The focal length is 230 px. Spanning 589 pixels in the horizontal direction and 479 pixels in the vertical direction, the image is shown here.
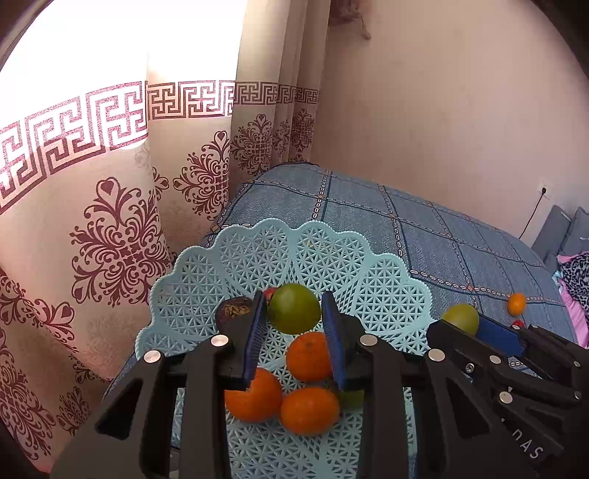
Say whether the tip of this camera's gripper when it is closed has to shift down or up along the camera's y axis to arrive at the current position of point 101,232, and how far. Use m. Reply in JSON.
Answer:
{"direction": "up", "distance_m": 0.042}

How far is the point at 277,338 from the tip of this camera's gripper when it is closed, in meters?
0.063

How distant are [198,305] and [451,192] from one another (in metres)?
1.260

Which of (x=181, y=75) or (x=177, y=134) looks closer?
(x=181, y=75)

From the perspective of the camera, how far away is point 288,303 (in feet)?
0.365

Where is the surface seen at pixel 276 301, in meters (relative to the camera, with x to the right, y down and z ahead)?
(-0.008, 0.031, 0.113)

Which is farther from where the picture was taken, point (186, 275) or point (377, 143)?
point (377, 143)

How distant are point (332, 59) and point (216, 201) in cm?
92.7

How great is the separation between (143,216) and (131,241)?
25mm

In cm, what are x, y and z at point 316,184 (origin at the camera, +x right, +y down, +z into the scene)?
(4.5, -10.6, 40.9)

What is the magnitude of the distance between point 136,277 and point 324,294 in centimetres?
18.1

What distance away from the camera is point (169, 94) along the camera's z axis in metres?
0.204

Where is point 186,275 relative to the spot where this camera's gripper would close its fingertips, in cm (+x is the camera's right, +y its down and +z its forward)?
(-8.0, -0.9, 2.7)

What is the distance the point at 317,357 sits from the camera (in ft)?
0.438

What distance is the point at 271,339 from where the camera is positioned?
0.172 m

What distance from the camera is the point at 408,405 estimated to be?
0.111 m

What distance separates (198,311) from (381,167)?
42.55 inches

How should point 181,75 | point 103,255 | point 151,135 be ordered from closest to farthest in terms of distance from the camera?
point 103,255, point 181,75, point 151,135

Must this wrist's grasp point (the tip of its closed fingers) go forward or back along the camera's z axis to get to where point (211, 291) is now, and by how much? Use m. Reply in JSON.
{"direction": "forward", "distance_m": 0.042}

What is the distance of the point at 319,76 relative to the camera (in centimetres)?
56.5

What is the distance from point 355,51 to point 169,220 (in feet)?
3.351

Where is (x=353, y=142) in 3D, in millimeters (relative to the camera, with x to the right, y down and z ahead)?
(292, -472, 980)

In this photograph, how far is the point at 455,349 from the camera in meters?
0.082

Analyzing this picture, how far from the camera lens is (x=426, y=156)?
0.910m

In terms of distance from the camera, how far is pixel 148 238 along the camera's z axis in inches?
7.08

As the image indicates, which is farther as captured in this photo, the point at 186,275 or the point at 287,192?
the point at 287,192

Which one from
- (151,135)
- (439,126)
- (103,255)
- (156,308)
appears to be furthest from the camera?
(439,126)
